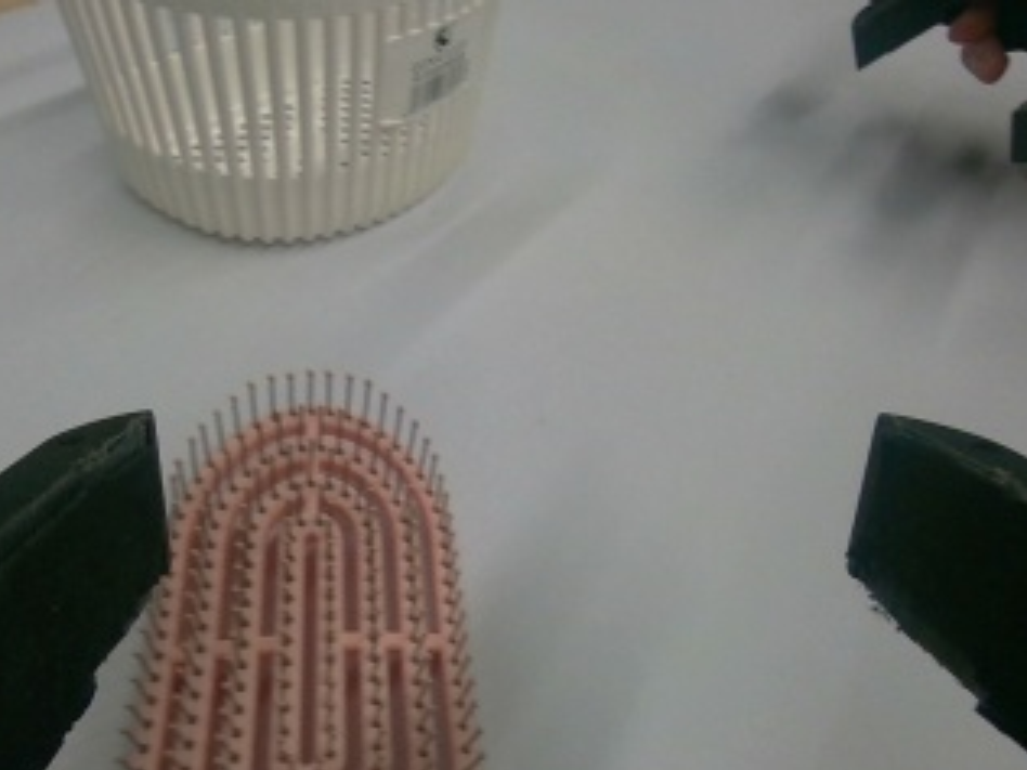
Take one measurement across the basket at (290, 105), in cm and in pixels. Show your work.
True span ≈ 13.0 cm
Edges: (102, 120), (472, 120)
Span in pixels = 472 - 102 = 370 px
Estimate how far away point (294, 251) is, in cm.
25.5
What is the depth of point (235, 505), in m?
0.18
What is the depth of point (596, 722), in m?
0.17
